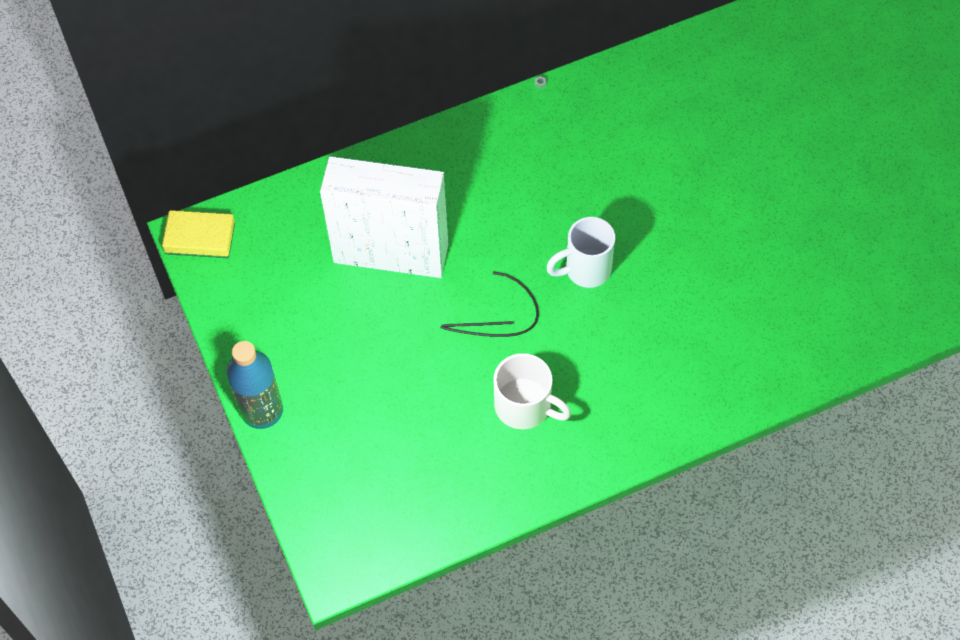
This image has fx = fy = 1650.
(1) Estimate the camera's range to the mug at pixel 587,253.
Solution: Estimated at 247 cm.
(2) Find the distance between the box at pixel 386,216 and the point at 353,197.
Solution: Close to 6 cm.
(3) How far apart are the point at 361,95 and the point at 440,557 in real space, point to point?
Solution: Approximately 113 cm.
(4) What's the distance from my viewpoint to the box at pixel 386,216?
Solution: Maybe 232 cm.
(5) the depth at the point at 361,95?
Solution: 308 cm or so.
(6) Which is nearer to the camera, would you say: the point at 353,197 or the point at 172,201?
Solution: Pretty sure it's the point at 353,197.
